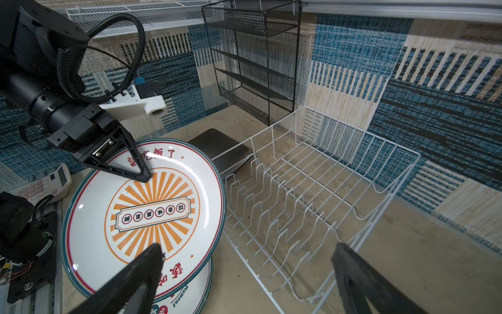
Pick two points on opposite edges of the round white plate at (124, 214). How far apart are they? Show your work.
Real size ≈ 19.9 cm
Edges: (65, 213), (222, 225)
Size in the image = √((222 − 65)² + (225 − 213)²) = 157 px
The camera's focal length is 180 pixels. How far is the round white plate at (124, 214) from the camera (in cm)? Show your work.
Distance from the camera = focal length × real size ÷ size in the image = 180 × 19.9 ÷ 157 = 22.8 cm
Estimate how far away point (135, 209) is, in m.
0.247
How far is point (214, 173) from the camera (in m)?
0.256
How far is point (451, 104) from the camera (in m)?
0.349
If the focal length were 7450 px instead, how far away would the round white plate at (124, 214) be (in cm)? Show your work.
Distance from the camera = focal length × real size ÷ size in the image = 7450 × 19.9 ÷ 157 = 944.3 cm
